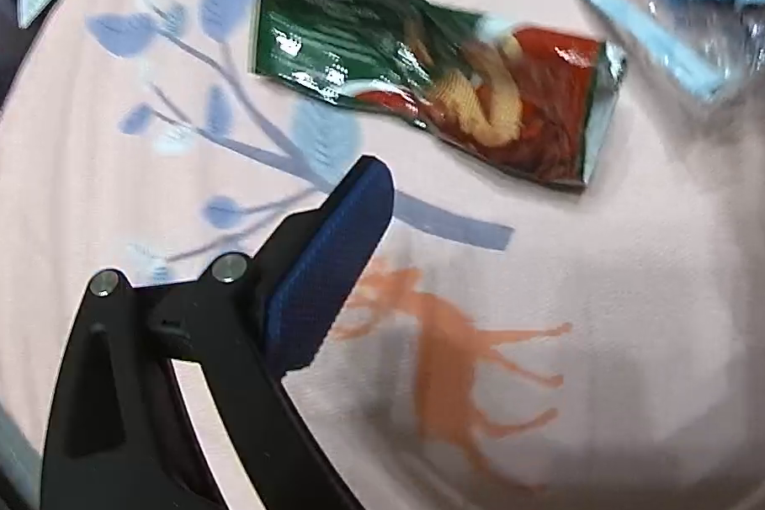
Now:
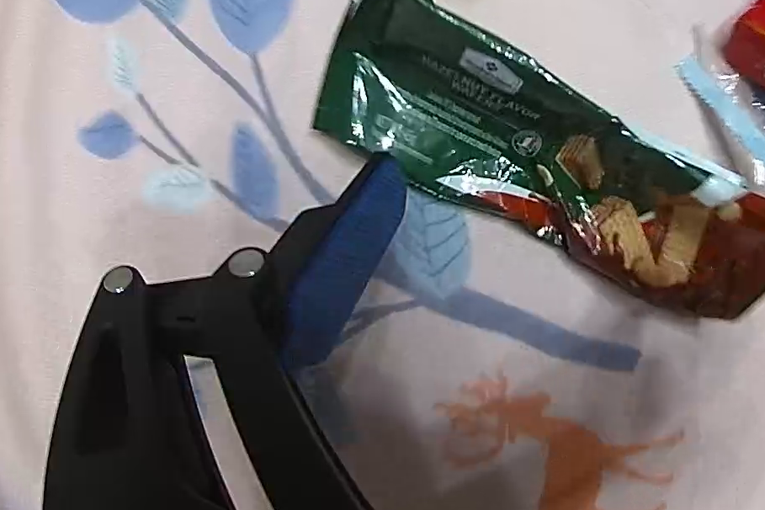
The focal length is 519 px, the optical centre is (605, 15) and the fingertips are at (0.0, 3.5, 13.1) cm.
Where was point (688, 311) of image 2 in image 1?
[543, 179]
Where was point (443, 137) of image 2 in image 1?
[331, 56]
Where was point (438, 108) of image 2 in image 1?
[326, 35]
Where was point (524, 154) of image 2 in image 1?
[388, 55]
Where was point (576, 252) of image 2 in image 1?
[434, 130]
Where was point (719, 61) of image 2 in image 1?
out of view
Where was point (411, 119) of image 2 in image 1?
[309, 48]
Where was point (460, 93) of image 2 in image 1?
[335, 18]
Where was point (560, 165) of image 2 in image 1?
[406, 53]
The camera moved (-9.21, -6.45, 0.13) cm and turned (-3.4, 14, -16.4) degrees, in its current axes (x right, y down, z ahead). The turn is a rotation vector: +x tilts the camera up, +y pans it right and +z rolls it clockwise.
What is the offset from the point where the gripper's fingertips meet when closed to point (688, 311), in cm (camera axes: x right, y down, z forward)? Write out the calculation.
In image 1: (543, 179)
Lens distortion: noticeable, but triangulation still works here
Without the rotation = (543, 179) rotated by (3.4, -14, 16.4) degrees = (368, 112)
Parallax in x = 368 - 688 = -320 px
Pixels from centre = 368 - 605 = -237 px
Depth = (focal length * move right - pixels from centre * move ahead) / parallax = (519 * (-9.21) - (-237) * 0.13) / (-320) = (-4779.99 - (-30.81)) / (-320) = -4749.18 / (-320) = 14.8 cm
Right of the camera: about 2.7 cm
Down from the camera: about 9.7 cm
Offset = (right, down, depth) - fingertips = (2.7, 9.7, 14.8) - (0.0, 3.5, 13.1) = (2.7, 6.2, 1.7) cm
Would closing now pinch that exact spot? no
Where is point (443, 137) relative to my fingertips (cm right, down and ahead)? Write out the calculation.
In image 1: (331, 56)
Lens distortion: too large to triangulate
Depth by eye: about 14.2 cm
Right of the camera: about -4.7 cm
Down from the camera: about 3.5 cm
Offset = (right, down, depth) - fingertips = (-4.7, 3.5, 14.2) - (0.0, 3.5, 13.1) = (-4.7, 0.0, 1.1) cm
Would closing now pinch that exact spot? maybe
